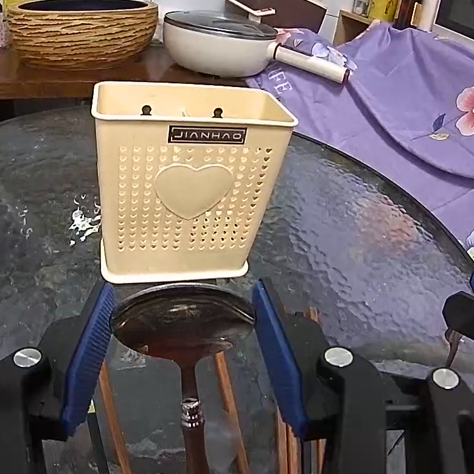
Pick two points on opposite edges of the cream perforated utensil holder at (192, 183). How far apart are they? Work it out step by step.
Actual size ≈ 13.1 cm
Edges: (99, 182), (274, 182)
Size in the image = 274 - 99 = 175 px
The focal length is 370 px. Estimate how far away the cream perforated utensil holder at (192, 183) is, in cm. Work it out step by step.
Depth = focal length * actual size / size in the image = 370 * 13.1 / 175 = 27.7 cm
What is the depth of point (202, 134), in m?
0.24
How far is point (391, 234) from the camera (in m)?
0.42
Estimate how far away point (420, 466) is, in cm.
4.6
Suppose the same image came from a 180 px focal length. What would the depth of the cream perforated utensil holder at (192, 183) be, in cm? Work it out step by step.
Depth = focal length * actual size / size in the image = 180 * 13.1 / 175 = 13.5 cm
